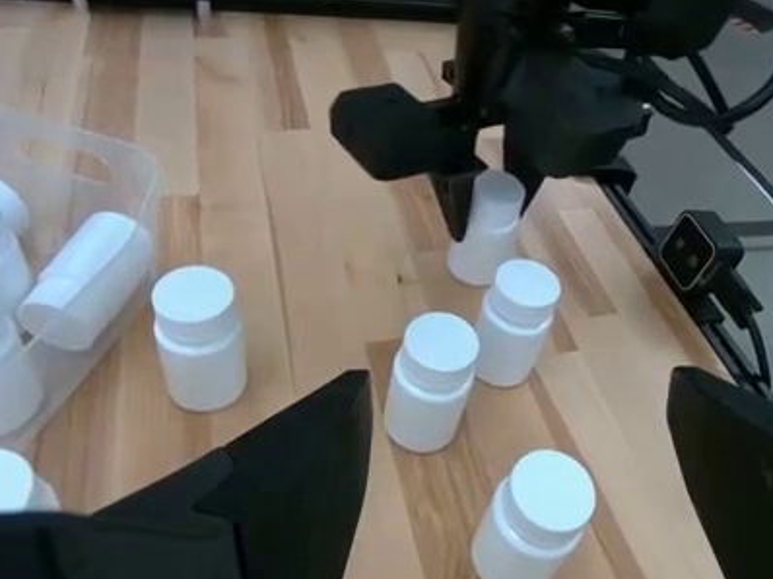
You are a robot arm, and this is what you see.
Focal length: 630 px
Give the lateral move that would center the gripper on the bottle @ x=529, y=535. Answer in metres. The sideways correction needed to align the end effector with the bottle @ x=529, y=535 is 0.013 metres to the right.
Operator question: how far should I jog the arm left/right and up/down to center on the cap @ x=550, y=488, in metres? Lining the jaws up with the cap @ x=550, y=488 requires a translation of 0.022 metres to the right and 0.106 metres down.
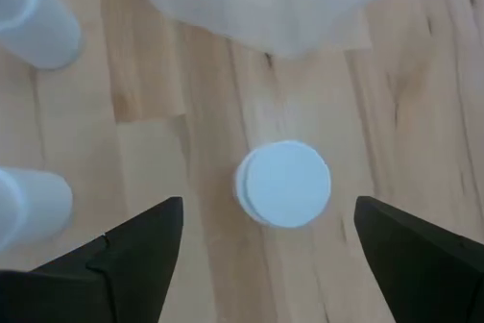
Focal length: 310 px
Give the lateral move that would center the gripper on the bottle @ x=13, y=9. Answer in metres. The sideways correction needed to align the end effector with the bottle @ x=13, y=9 is 0.112 metres to the left.
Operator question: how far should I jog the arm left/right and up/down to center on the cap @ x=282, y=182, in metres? Lining the jaws up with the cap @ x=282, y=182 requires a translation of 0.006 metres to the right and 0.001 metres up.
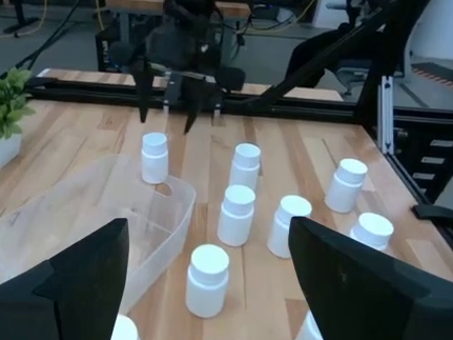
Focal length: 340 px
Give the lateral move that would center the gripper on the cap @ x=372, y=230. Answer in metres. The sideways correction needed to align the end effector with the cap @ x=372, y=230 is 0.192 metres to the right.
